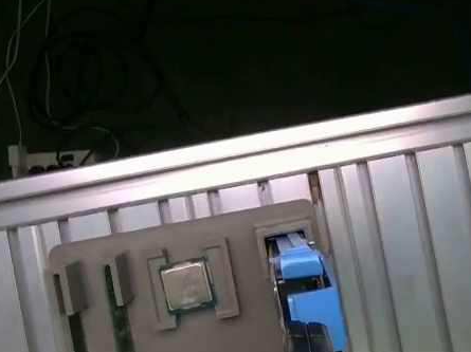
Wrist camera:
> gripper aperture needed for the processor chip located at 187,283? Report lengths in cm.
Width-wise, the processor chip located at 187,283 comes in at 3.3 cm.
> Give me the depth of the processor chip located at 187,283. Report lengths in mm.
The distance between the lens and the processor chip located at 187,283 is 308 mm.
